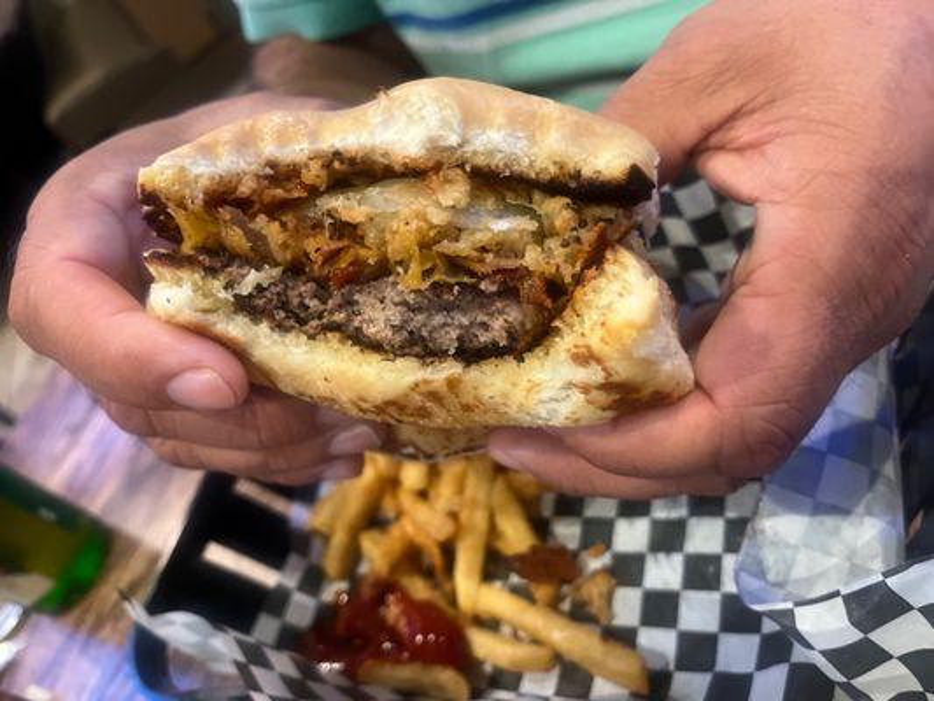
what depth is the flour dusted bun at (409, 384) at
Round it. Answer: Looks like 31 cm.
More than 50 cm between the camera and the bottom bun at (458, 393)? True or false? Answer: False.
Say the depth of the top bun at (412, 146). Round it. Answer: Its depth is about 30 cm.
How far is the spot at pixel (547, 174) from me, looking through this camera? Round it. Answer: That's 31 cm.
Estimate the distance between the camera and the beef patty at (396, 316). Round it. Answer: That's 31 cm.
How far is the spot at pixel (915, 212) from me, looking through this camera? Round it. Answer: It's 32 cm away.
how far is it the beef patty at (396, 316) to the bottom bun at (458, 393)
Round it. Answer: It's about 2 cm.
